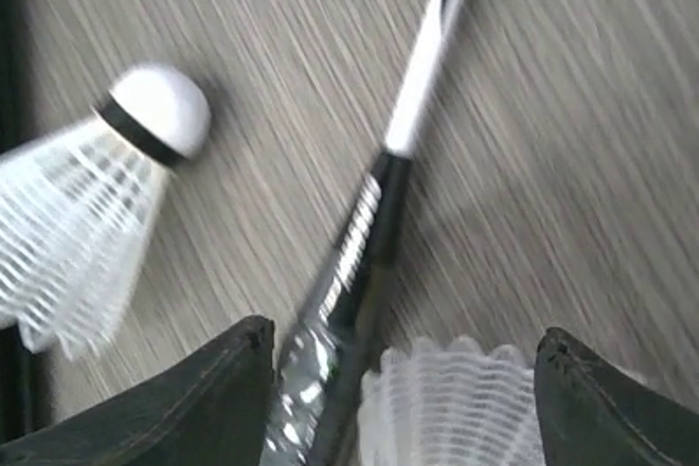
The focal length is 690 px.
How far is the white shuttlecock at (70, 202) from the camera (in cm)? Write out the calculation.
Physical span ~ 5.1 cm
Edges: (34, 141), (129, 301)
Apparent span = sqrt((129 - 34)**2 + (301 - 141)**2) = 186 px
Depth = focal length * physical span / apparent span = 690 * 5.1 / 186 = 18.9 cm
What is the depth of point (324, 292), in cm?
17.4
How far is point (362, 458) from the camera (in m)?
0.190
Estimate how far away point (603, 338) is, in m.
0.172
